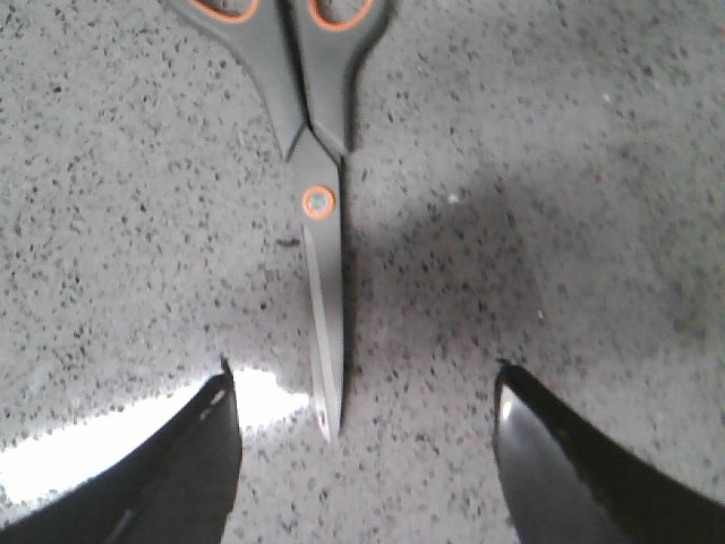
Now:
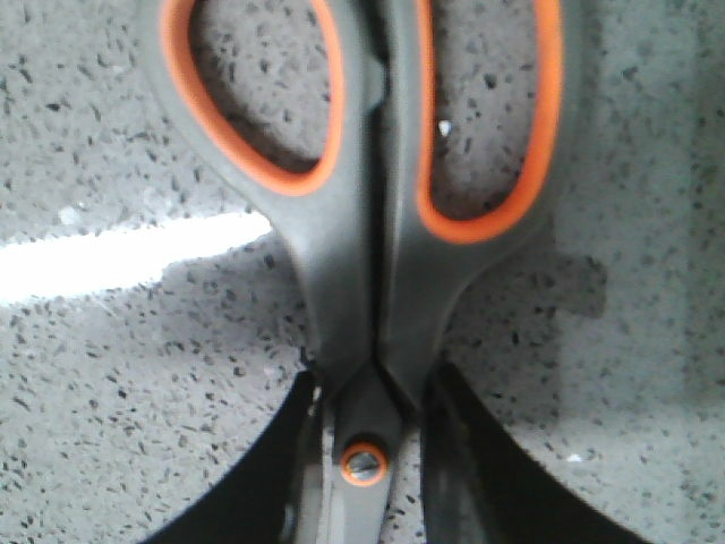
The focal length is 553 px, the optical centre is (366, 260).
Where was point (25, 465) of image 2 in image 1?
[79, 281]
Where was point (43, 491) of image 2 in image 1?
[93, 302]
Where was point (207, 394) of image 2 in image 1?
[199, 200]
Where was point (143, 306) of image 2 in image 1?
[150, 144]
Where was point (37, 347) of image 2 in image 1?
[84, 187]
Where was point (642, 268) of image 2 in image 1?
[452, 54]
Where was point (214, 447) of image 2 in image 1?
[209, 239]
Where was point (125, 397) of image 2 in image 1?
[145, 212]
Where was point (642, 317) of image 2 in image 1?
[464, 86]
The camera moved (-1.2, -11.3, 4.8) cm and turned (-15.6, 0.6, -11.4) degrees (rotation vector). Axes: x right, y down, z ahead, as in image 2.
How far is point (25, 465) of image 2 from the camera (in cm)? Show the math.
In image 1: (79, 281)
Lens distortion: small
Without the rotation = (79, 281) rotated by (15.6, -0.6, 11.4) degrees = (76, 67)
Disparity in y = 67 - 465 = -398 px
Pixels from centre = 67 - 260 = -193 px
Depth = (focal length · move down - pixels from centre · move ahead) / disparity = (553 · (-11.3) - (-193) · 4.8) / (-398) = (-6248.9 - (-926.4)) / (-398) = -5322.5 / (-398) = 13.4 cm
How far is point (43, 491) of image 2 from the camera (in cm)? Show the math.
In image 1: (93, 302)
Lens distortion: small
Without the rotation = (93, 302) rotated by (15.6, -0.6, 11.4) degrees = (90, 93)
Disparity in y = 93 - 491 = -398 px
Pixels from centre = 93 - 260 = -167 px
Depth = (focal length · move down - pixels from centre · move ahead) / disparity = (553 · (-11.3) - (-167) · 4.8) / (-398) = (-6248.9 - (-801.6)) / (-398) = -5447.3 / (-398) = 13.7 cm
